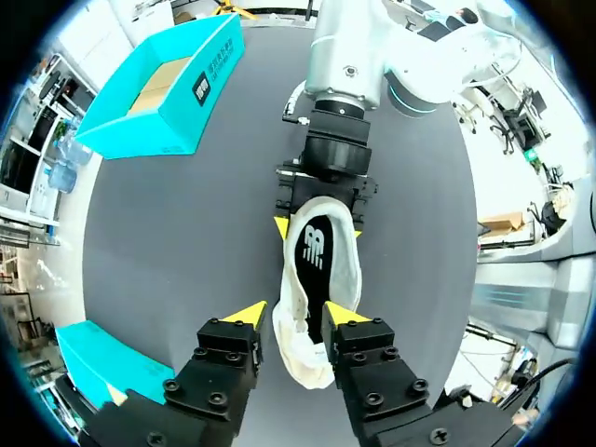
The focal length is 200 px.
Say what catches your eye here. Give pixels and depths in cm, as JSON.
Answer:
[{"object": "shoe", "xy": [303, 336], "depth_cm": 22.1}, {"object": "dark insole", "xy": [316, 246], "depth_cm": 26.9}]

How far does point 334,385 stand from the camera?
27.6 cm

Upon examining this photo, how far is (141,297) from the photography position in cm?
27.3

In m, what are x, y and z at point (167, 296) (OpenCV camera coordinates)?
(-0.230, 0.121, 0.279)

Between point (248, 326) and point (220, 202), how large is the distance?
0.863 ft

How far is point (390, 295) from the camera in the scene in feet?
1.003

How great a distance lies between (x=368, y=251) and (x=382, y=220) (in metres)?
0.062

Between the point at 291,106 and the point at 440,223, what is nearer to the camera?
the point at 291,106

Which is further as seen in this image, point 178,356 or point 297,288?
point 178,356

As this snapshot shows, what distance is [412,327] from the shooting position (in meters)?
0.300

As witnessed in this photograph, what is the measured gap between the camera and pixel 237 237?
0.991ft

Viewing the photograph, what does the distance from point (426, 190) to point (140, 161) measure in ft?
1.998

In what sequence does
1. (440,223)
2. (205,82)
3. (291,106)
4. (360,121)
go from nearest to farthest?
(360,121) < (291,106) < (205,82) < (440,223)

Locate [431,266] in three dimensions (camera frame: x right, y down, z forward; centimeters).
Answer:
(26.6, 7.6, 31.8)

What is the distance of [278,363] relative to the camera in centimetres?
27.9

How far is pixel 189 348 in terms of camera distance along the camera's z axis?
0.269m

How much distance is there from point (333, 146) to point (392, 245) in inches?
9.01

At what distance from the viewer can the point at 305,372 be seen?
8.67 inches
